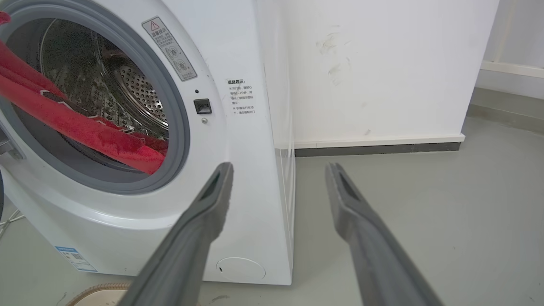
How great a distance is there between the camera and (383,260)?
0.064 metres

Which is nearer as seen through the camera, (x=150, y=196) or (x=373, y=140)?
(x=150, y=196)

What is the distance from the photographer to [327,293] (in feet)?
1.809

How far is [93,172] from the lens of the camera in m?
0.474

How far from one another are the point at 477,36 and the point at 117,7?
3.280 feet

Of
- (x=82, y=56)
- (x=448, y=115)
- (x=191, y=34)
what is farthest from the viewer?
(x=448, y=115)

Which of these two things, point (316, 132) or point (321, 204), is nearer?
point (321, 204)

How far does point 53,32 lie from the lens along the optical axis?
1.378 feet

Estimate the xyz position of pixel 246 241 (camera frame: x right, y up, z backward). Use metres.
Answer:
(-0.053, -0.180, -0.476)

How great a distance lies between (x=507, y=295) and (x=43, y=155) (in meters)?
1.019

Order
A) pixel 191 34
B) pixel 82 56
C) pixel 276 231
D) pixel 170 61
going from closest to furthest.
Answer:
pixel 191 34
pixel 170 61
pixel 276 231
pixel 82 56

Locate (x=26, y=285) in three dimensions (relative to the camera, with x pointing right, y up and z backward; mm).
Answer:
(-740, -401, -660)

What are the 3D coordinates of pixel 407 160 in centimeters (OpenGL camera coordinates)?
(55.4, -2.8, -94.0)

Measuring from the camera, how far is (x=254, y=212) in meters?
0.426

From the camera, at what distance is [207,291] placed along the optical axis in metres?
0.586

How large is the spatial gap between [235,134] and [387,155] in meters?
0.850

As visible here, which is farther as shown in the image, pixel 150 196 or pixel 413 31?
pixel 413 31

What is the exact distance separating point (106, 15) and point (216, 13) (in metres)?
0.151

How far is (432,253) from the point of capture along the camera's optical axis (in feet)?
1.946

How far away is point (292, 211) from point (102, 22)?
1.902 feet

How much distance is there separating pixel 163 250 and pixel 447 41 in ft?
3.298

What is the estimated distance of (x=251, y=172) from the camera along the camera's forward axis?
1.231 ft

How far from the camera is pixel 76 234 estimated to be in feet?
1.761
